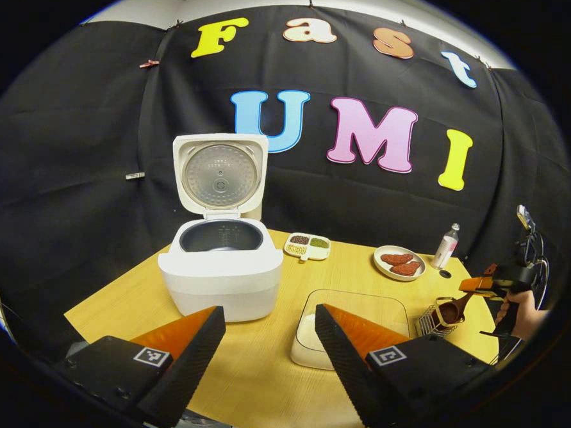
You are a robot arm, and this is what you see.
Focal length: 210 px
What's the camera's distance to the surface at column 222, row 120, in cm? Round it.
79 centimetres

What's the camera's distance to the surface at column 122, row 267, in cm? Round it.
78 centimetres

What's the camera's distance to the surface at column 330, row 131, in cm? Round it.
71 centimetres

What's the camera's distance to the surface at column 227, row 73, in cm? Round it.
68 centimetres

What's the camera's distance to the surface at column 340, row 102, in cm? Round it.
66 centimetres

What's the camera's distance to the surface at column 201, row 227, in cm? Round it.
52 centimetres

